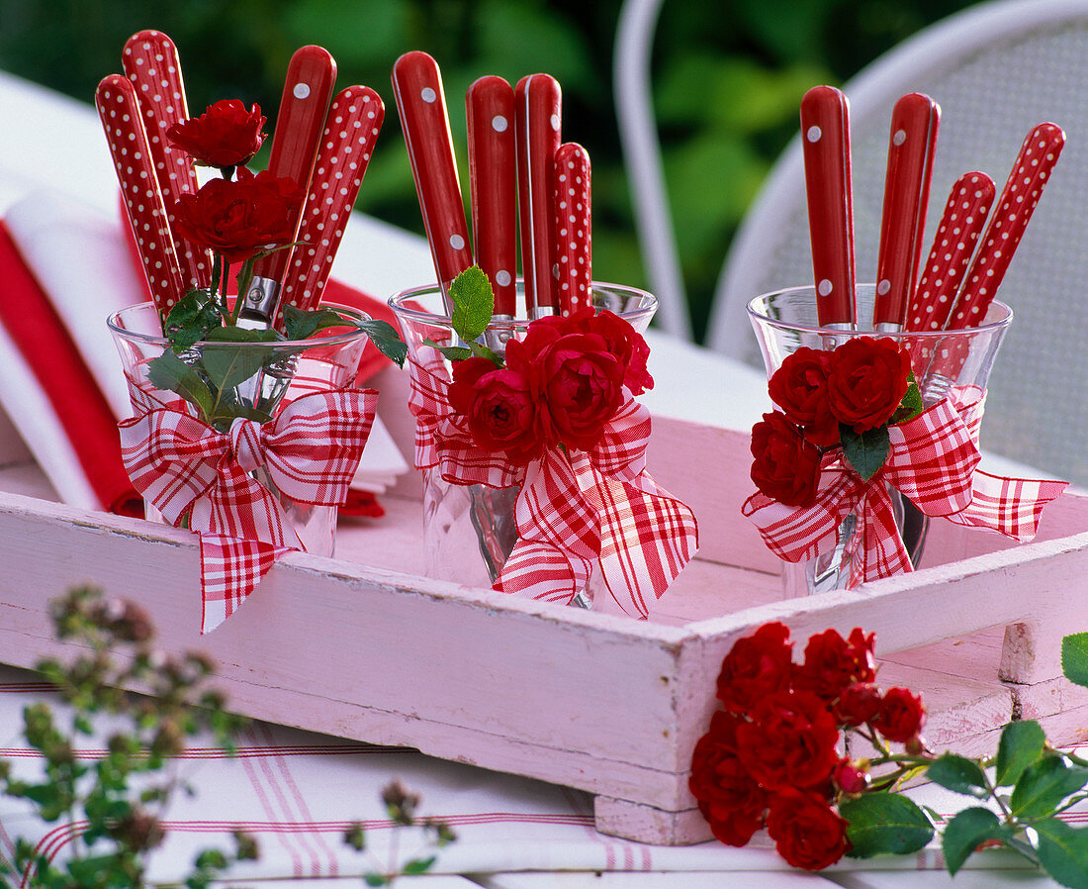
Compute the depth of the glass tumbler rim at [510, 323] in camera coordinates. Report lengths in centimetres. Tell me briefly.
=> 71.1 centimetres or so.
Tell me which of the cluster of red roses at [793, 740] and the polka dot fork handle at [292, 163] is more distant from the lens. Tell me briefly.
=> The polka dot fork handle is the farther one.
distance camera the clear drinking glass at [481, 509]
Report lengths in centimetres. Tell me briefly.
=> Around 72.4 centimetres.
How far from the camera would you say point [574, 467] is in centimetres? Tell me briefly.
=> Roughly 71.0 centimetres.
